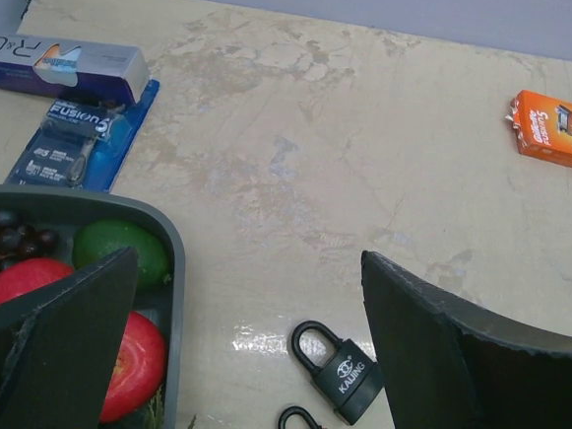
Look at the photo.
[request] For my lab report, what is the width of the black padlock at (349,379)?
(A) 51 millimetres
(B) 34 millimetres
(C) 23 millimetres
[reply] A
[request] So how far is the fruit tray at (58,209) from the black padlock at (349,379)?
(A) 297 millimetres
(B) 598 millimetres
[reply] A
